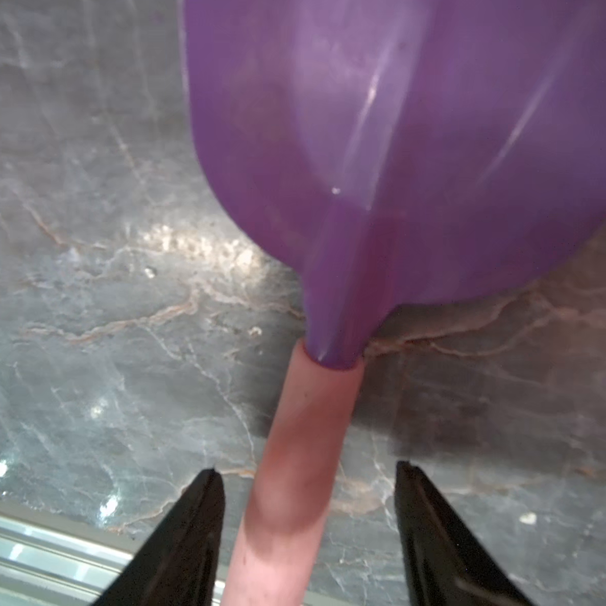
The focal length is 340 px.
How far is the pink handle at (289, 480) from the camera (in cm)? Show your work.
Actual size ≈ 2.0 cm
Edge pixels: (256, 471), (331, 492)
Size in pixels = sqrt((331 - 256)^2 + (492 - 471)^2) = 78 px
Distance from the camera = focal length * actual size / size in pixels = 340 * 2.0 / 78 = 8.7 cm
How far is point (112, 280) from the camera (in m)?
0.093
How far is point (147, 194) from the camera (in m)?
0.081
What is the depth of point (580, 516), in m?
0.104
